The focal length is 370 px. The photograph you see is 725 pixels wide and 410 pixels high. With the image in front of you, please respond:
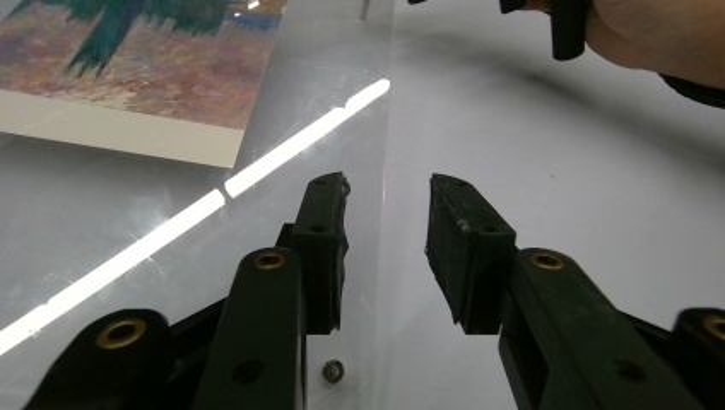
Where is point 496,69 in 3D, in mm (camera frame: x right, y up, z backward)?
(119, 121, -328)

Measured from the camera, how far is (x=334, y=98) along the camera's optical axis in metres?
0.253

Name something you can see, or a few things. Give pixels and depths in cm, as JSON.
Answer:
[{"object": "small screw", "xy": [332, 369], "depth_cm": 13.9}]

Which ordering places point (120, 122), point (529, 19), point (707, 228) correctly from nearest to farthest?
point (120, 122) → point (707, 228) → point (529, 19)

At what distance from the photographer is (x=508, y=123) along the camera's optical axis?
27.2 cm

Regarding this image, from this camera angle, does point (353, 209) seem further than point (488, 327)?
Yes

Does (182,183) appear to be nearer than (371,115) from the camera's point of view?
Yes

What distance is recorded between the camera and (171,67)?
0.186m

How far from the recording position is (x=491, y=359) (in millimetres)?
153

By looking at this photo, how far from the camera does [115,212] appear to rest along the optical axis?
0.548ft

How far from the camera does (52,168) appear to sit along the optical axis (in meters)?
0.176

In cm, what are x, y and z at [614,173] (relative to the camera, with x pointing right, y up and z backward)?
(17.5, 2.2, -25.6)

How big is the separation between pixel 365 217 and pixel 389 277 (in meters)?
0.035

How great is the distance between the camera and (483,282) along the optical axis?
0.082 m

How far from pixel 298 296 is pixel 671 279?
0.742ft

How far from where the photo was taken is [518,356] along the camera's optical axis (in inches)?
2.91

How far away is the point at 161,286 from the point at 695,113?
455 mm

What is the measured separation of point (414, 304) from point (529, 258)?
9.5 centimetres
